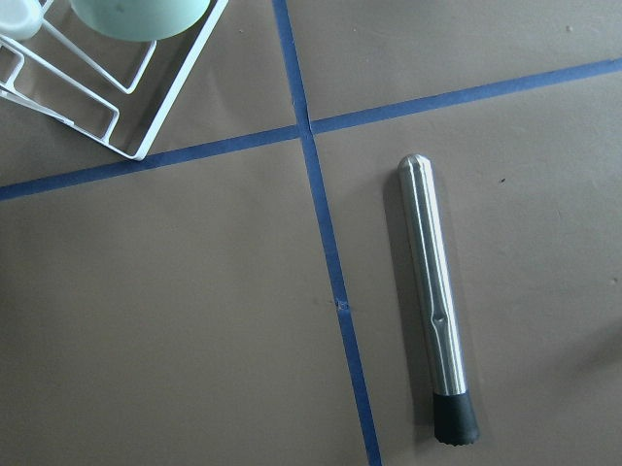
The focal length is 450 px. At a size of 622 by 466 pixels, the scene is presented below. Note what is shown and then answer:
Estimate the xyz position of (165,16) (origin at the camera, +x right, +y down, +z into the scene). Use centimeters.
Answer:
(-7.5, -11.3, 23.1)

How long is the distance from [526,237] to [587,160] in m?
0.073

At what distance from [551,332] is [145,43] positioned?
0.370 meters

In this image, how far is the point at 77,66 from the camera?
12.88 inches

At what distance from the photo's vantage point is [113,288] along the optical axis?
336mm

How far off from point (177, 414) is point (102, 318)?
0.091m

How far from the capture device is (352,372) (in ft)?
1.120

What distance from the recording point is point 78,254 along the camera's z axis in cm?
33.4

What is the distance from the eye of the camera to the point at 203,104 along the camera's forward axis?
1.088ft

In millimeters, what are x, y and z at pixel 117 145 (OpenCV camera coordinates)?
(-142, -66, 330)

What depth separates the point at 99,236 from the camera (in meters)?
0.334

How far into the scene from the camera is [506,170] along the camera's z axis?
1.106 ft

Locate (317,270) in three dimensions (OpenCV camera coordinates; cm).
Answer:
(0.4, 2.6, 33.8)

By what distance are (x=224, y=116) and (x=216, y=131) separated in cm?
1.3

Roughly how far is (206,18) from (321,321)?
9.32 inches

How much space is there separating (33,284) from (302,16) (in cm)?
28.1

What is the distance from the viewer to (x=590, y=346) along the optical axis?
34.3 centimetres

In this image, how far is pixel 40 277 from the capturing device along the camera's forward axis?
335 mm
